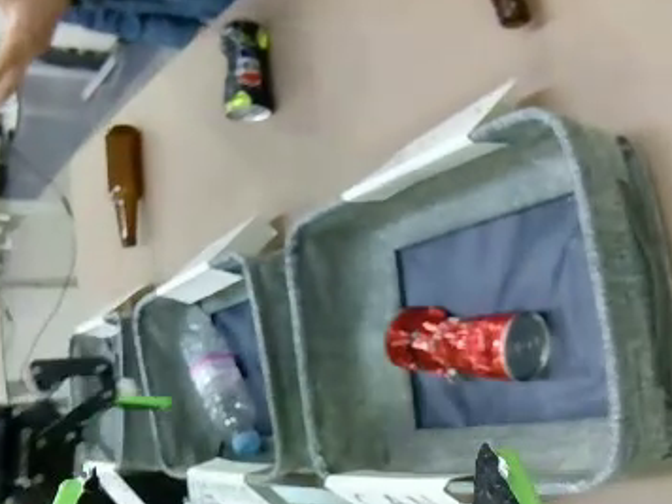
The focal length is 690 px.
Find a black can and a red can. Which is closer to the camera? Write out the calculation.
Black can: at (248, 65), depth ≈ 73.5 cm
Red can: at (469, 340), depth ≈ 48.4 cm
Compare the depths: 48.4 < 73.5
Closer to the camera: red can
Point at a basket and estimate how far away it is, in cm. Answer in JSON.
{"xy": [650, 308], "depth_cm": 36.4}
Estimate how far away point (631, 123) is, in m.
0.412
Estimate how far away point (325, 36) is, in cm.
67.4
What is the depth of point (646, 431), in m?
0.349
